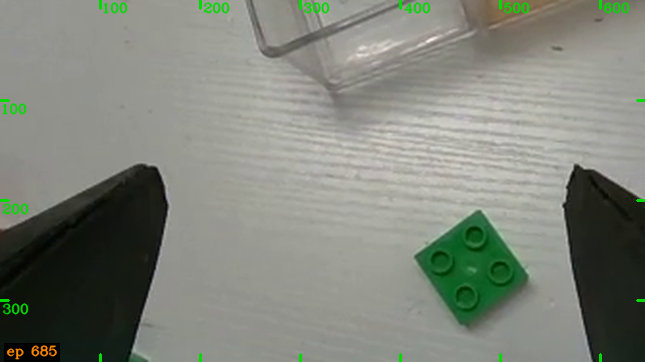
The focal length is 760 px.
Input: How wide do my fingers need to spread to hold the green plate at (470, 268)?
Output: 3.3 cm.
